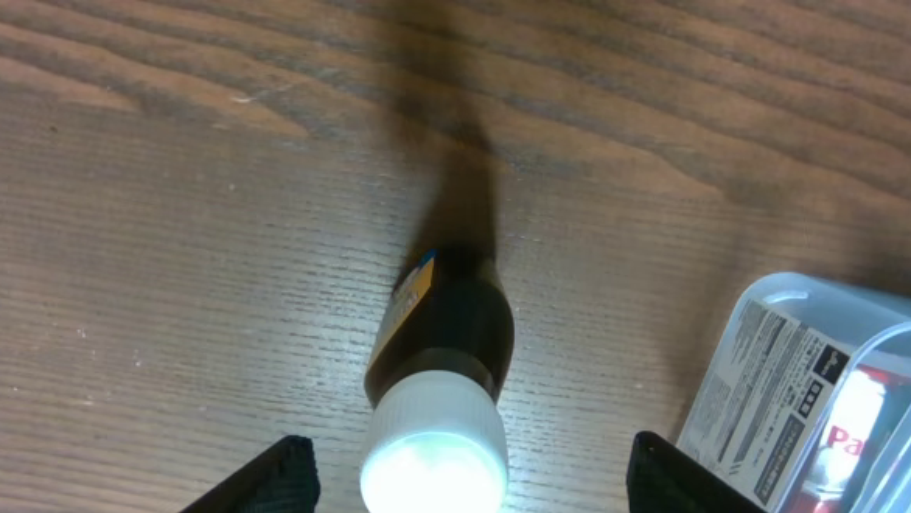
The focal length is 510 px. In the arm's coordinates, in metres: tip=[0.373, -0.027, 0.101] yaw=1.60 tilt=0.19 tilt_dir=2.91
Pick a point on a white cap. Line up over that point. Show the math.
White cap: pixel (432, 484)
Spot straight below the gripper: (454, 459)
Offset right in the image ≈ -0.003 m
Offset up in the image ≈ -0.005 m
Image right, in the arm's axes = (cos(yaw), sin(yaw)) = (cos(1.60), sin(1.60)) = (-0.029, 1.000)
Image up, in the arm's axes = (-sin(yaw), cos(yaw)) = (-1.000, -0.029)
Move = offset right × image right + offset up × image up = -0.003 × (-0.029, 1.000) + (-0.005) × (-1.000, -0.029) = (0.005, -0.003) m
Target = tip + move = (0.373, -0.027) + (0.005, -0.003) = (0.378, -0.030) m
Distance to move = √(0.005² + (-0.003)²) = 0.006 m
Lined up to begin with (within 0.02 m)? 0.006 < 0.02, so yes
